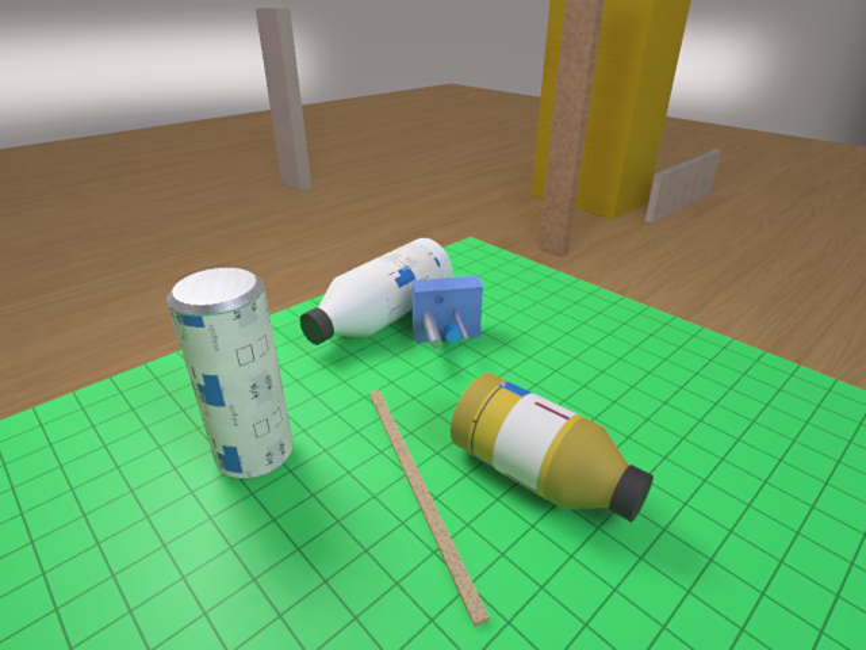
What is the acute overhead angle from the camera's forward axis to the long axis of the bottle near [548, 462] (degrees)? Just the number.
50
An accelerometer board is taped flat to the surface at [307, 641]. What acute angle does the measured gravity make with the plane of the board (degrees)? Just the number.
90
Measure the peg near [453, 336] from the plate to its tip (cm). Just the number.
1.2
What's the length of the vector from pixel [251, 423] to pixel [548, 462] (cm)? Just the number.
18.2
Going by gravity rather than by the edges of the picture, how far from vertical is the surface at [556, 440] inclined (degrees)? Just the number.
60
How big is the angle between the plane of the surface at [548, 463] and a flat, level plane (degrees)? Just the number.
60
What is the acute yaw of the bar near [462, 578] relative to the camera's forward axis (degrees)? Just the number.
21
